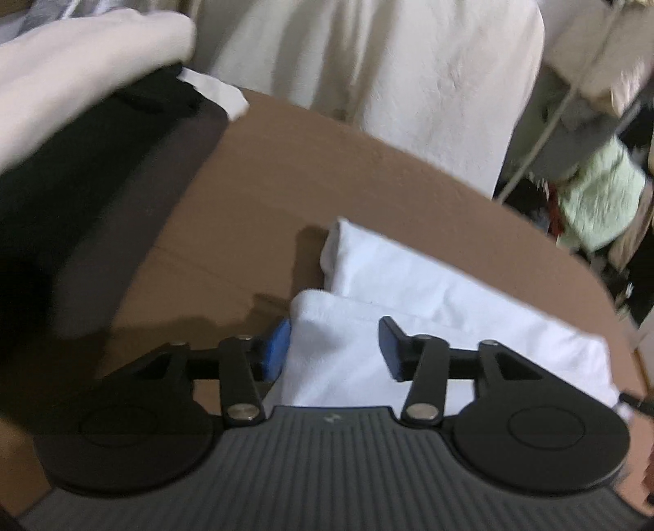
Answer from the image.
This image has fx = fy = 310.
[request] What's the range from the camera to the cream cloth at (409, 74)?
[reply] It's roughly 56.8 cm from the lens.
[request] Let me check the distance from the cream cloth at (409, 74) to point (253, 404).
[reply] About 71.8 cm, straight-line.
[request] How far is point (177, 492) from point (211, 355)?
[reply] About 5.5 cm.
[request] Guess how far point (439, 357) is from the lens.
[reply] 9.0 cm.
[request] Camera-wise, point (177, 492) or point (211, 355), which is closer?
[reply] Point (177, 492) is in front.
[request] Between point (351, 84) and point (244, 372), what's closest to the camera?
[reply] Point (244, 372) is nearer.
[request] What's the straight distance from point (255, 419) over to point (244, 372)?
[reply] Around 2.3 cm, point to point.
